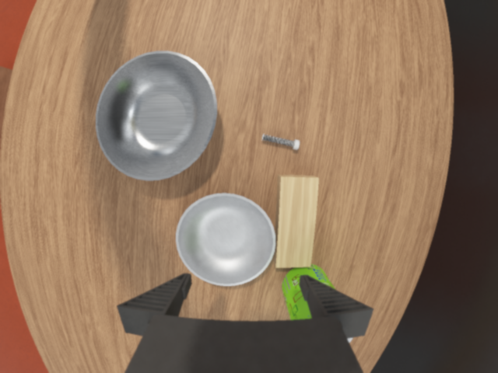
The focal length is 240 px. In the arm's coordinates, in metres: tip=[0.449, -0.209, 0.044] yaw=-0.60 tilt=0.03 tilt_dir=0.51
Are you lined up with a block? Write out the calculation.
Block: at (295, 220)
Spot straight below the gripper: (244, 229)
Gap right in the picture ≈ 0.061 m
Gap up in the picture ≈ 0.020 m
Picture right, in the arm's axes = (cos(yaw), sin(yaw)) = (cos(-0.60), sin(-0.60)) = (0.825, -0.565)
Picture up, in the arm's axes = (-sin(yaw), cos(yaw)) = (0.565, 0.825)
Move = gap right · picture right + gap up · picture up = 0.061 · (0.825, -0.565) + 0.020 · (0.565, 0.825) = (0.062, -0.018) m
Target = tip + move = (0.449, -0.209) + (0.062, -0.018) = (0.511, -0.227) m
Length of the move = √(0.062² + (-0.018)²) = 0.065 m
Lined up (within 0.02 m)? 0.065 ≥ 0.02, so no
